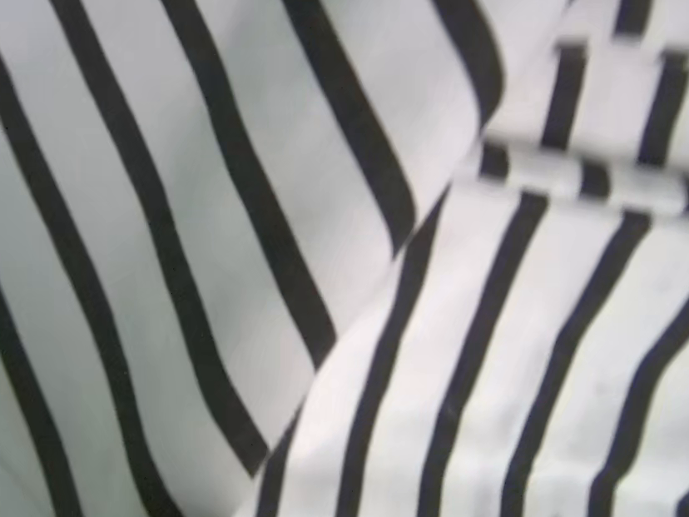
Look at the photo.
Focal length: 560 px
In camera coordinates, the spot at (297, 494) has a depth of 141mm.
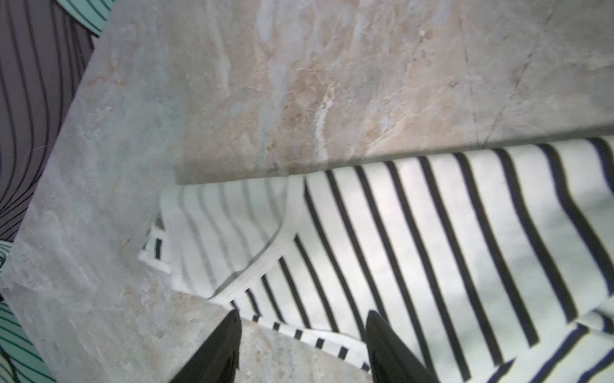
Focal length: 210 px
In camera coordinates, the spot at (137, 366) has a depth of 263mm.
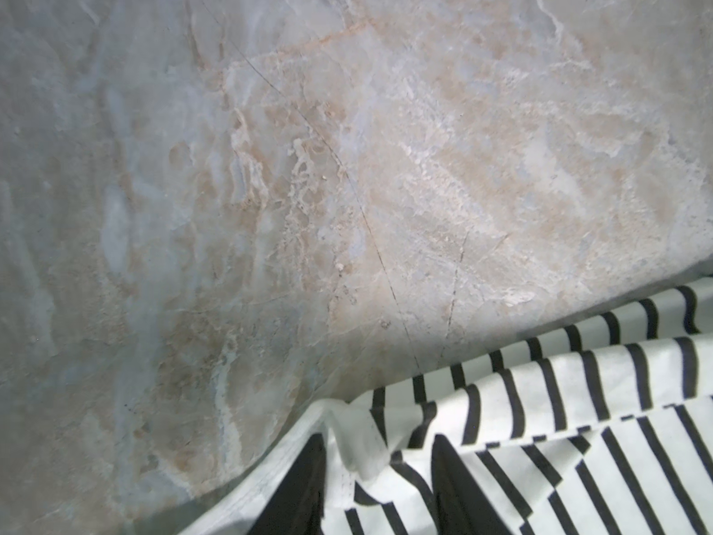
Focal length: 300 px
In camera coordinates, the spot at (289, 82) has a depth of 150mm.
